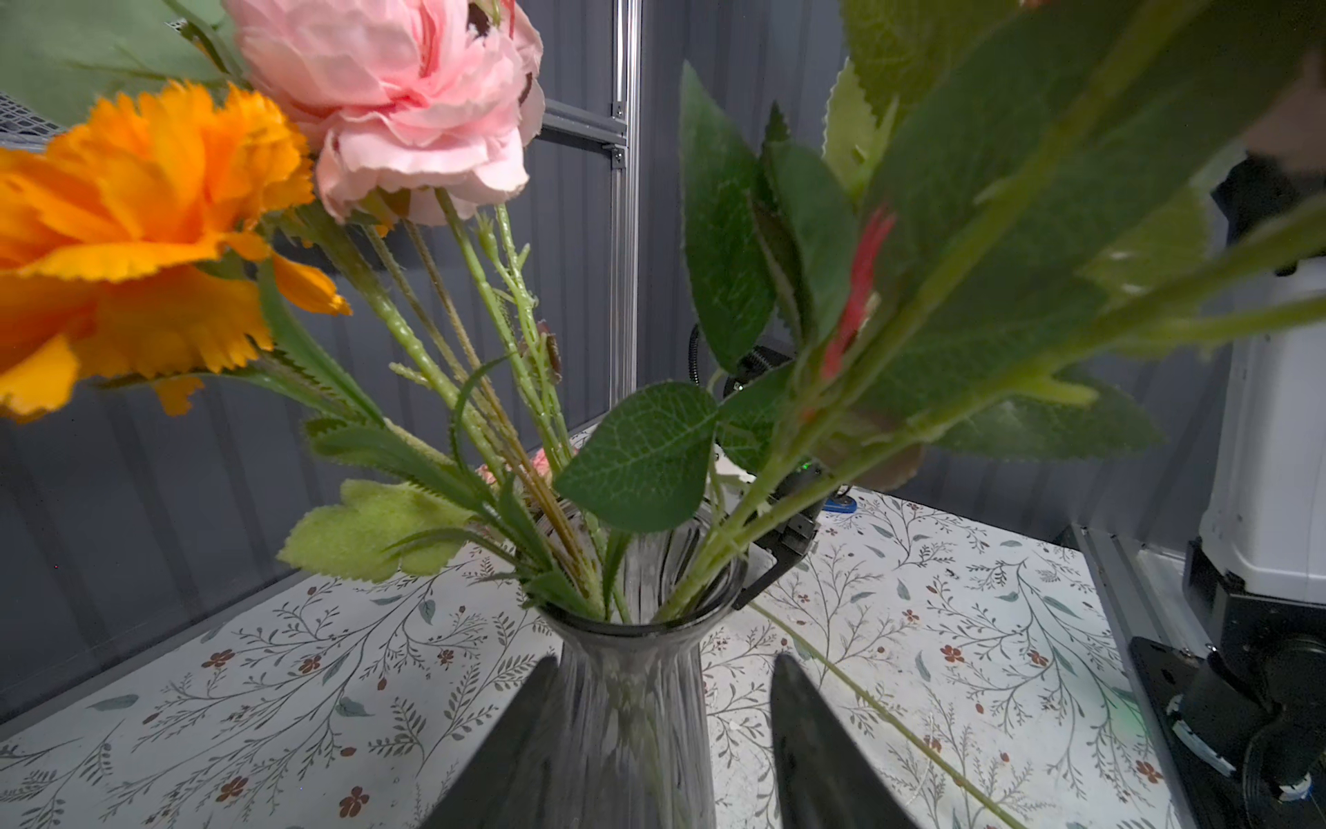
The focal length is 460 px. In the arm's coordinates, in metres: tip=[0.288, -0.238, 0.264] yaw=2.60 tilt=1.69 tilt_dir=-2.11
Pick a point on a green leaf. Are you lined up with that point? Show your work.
Green leaf: at (637, 470)
Spot straight below the gripper: below the image
Error right in the image: about -0.006 m
Error up in the image: about 0.018 m
Image right, in the arm's axes = (cos(yaw), sin(yaw)) = (cos(2.60), sin(2.60)) = (-0.857, 0.516)
Image up, in the arm's axes = (-sin(yaw), cos(yaw)) = (-0.516, -0.857)
Move = error right * image right + error up * image up = -0.006 * (-0.857, 0.516) + 0.018 * (-0.516, -0.857) = (-0.004, -0.019) m
Goal = tip + move = (0.288, -0.238) + (-0.004, -0.019) = (0.284, -0.257) m
Length of the move = sqrt((-0.004)^2 + (-0.019)^2) = 0.019 m
Lined up (within 0.02 m)? 0.019 < 0.02, so yes
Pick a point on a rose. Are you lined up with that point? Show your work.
Rose: at (407, 84)
Spot straight below the gripper: below the image
Error right in the image: about -0.066 m
Error up in the image: about 0.063 m
Image right, in the arm's axes = (cos(yaw), sin(yaw)) = (cos(2.60), sin(2.60)) = (-0.857, 0.516)
Image up, in the arm's axes = (-sin(yaw), cos(yaw)) = (-0.516, -0.857)
Move = error right * image right + error up * image up = -0.066 * (-0.857, 0.516) + 0.063 * (-0.516, -0.857) = (0.024, -0.088) m
Goal = tip + move = (0.288, -0.238) + (0.024, -0.088) = (0.312, -0.326) m
Length of the move = sqrt(0.024^2 + (-0.088)^2) = 0.091 m
Lined up (within 0.02 m)? 0.091 >= 0.02, so no
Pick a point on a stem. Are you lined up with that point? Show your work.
Stem: at (886, 715)
Spot straight below the gripper: below the image
Error right in the image: about 0.180 m
Error up in the image: about 0.191 m
Image right, in the arm's axes = (cos(yaw), sin(yaw)) = (cos(2.60), sin(2.60)) = (-0.857, 0.516)
Image up, in the arm's axes = (-sin(yaw), cos(yaw)) = (-0.516, -0.857)
Move = error right * image right + error up * image up = 0.180 * (-0.857, 0.516) + 0.191 * (-0.516, -0.857) = (-0.253, -0.071) m
Goal = tip + move = (0.288, -0.238) + (-0.253, -0.071) = (0.035, -0.309) m
Length of the move = sqrt((-0.253)^2 + (-0.071)^2) = 0.263 m
Lined up (within 0.02 m)? 0.263 >= 0.02, so no
